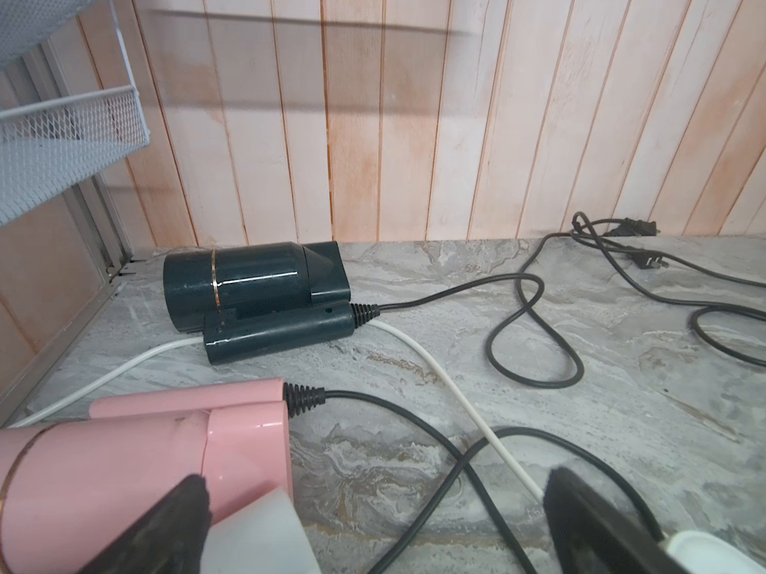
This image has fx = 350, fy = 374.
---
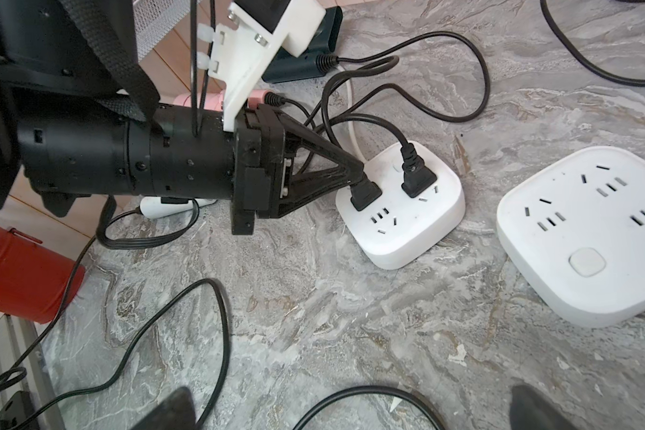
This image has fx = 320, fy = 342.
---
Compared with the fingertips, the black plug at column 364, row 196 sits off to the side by six millimetres right.
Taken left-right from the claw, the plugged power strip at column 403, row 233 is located thirty-seven millimetres right.
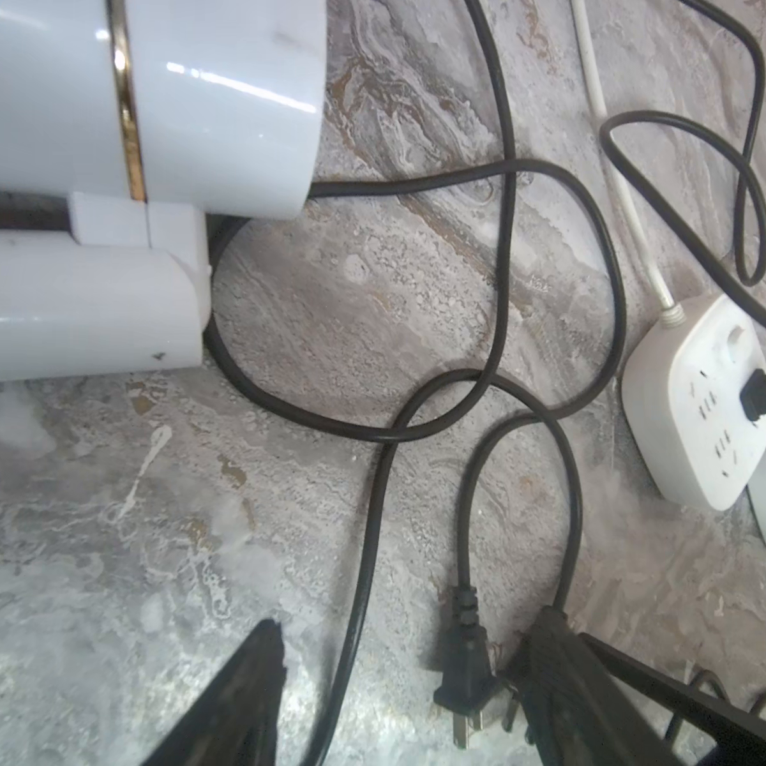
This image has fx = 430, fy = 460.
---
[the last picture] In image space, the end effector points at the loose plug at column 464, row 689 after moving down.
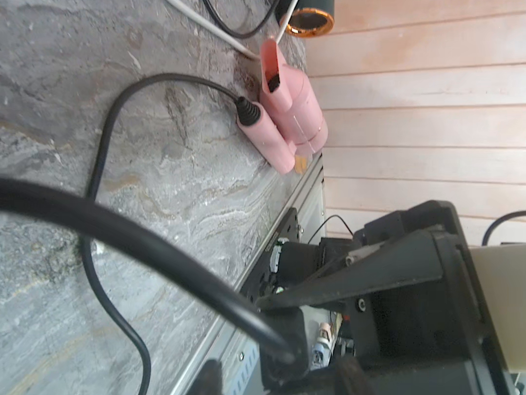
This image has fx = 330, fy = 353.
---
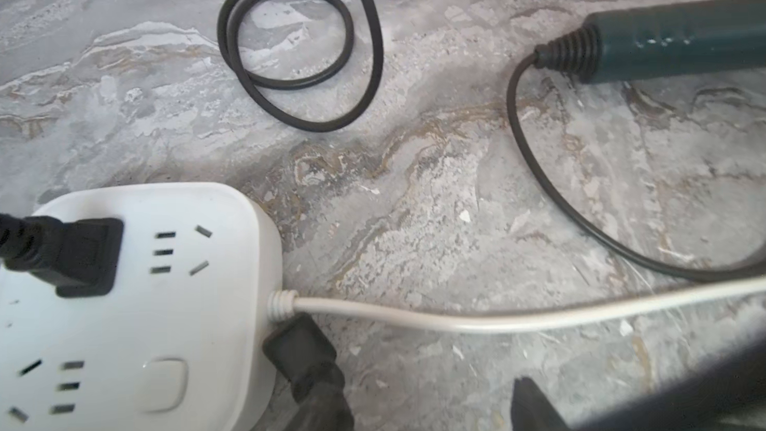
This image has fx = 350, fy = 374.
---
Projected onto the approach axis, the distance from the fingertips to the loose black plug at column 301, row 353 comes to twenty-four millimetres.
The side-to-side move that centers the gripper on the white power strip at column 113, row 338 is one hundred eight millimetres left.
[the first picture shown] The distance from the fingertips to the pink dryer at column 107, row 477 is one hundred thirty-eight millimetres.
